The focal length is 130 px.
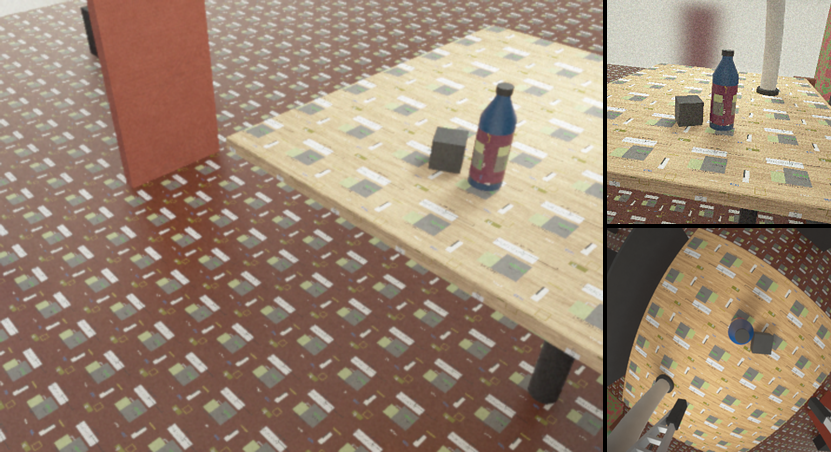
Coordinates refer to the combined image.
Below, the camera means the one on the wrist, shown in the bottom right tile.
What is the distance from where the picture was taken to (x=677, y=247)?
57.4cm

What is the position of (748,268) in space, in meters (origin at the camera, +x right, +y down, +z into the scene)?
(0.097, -0.253, 0.408)

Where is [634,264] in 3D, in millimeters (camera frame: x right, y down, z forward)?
(-365, -312, 414)

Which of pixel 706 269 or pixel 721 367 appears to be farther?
pixel 721 367

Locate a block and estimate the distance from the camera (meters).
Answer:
(762, 343), 0.395 meters

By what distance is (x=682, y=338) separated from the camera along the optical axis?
48.9 cm

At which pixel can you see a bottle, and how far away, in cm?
(741, 333), 26.4 cm

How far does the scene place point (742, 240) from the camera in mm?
1106

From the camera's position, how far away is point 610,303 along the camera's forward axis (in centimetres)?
41.3

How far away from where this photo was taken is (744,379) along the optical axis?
0.494 meters

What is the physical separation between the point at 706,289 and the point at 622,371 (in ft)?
2.831

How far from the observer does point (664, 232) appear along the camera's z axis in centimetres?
41.1

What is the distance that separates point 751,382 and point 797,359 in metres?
0.209

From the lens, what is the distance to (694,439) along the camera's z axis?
0.618m

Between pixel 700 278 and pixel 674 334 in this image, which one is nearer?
pixel 700 278

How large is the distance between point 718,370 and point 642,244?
60.2 centimetres

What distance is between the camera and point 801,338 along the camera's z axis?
43.4 centimetres

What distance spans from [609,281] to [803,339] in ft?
2.574
